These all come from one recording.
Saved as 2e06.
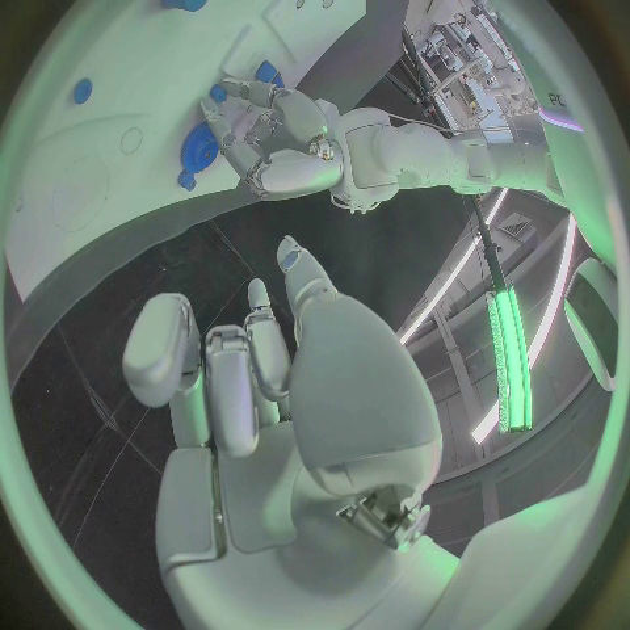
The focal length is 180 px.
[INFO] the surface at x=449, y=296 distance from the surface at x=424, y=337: 1.0 m
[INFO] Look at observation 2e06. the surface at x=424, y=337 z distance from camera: 2.4 m
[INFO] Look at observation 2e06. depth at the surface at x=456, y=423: 1.6 m
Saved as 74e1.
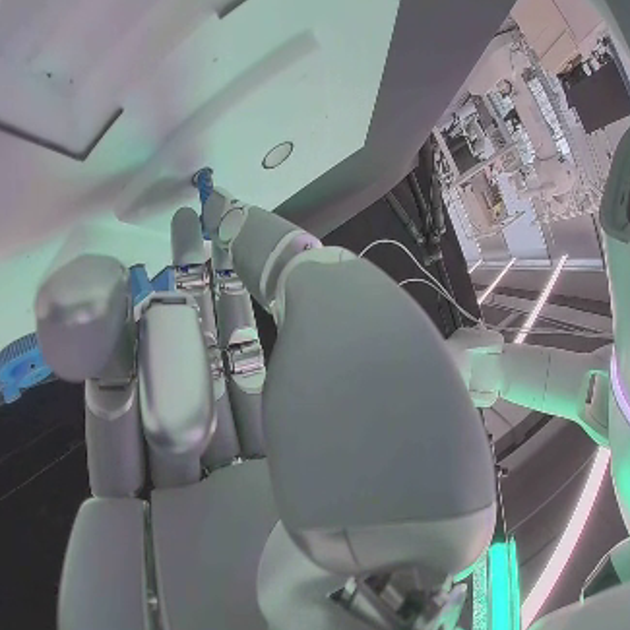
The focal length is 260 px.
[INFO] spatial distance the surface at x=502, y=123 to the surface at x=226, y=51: 3.8 m
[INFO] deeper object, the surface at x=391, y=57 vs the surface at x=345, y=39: The surface at x=391, y=57
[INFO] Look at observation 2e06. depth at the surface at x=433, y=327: 2.5 m
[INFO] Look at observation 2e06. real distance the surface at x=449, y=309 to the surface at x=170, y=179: 3.5 m
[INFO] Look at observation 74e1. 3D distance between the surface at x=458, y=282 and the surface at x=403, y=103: 1.3 m
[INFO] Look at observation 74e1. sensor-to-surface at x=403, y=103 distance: 0.2 m
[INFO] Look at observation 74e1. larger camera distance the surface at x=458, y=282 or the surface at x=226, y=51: The surface at x=458, y=282
